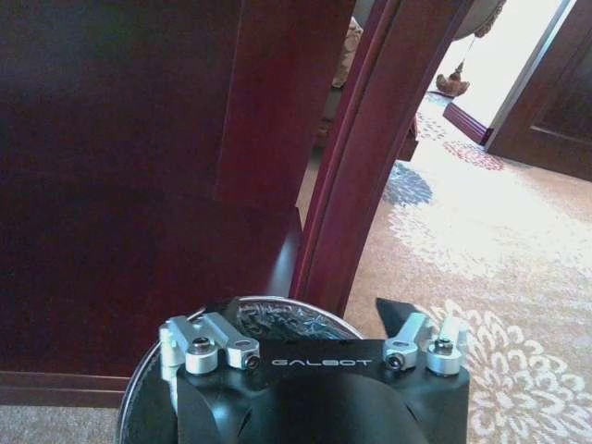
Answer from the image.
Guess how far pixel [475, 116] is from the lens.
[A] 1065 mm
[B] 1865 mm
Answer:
[B] 1865 mm
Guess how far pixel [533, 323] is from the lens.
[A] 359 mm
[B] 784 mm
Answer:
[B] 784 mm
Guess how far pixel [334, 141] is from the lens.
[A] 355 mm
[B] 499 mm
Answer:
[A] 355 mm
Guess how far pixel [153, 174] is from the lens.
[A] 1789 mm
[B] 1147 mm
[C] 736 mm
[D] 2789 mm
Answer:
[C] 736 mm
